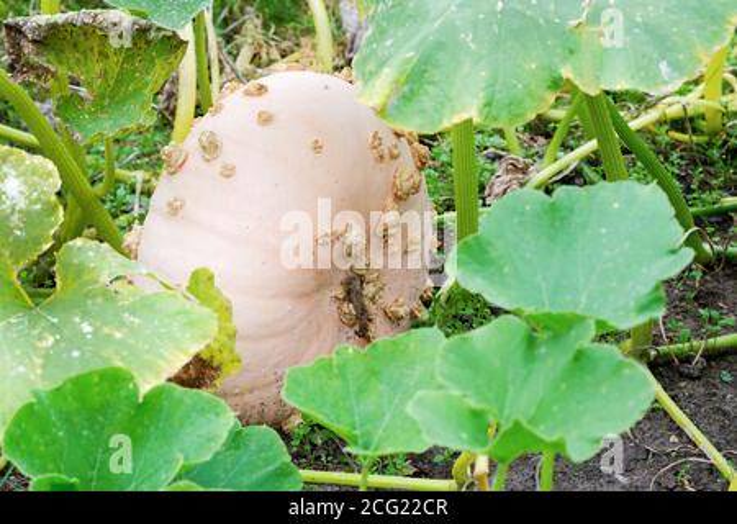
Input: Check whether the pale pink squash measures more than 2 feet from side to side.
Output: No.
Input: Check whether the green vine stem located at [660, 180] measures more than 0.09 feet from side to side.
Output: No.
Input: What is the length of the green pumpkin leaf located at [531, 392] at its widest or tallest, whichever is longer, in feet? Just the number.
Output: 0.6
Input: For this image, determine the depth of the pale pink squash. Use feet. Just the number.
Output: 6.2
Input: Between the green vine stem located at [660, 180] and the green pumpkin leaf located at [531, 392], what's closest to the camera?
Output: green pumpkin leaf
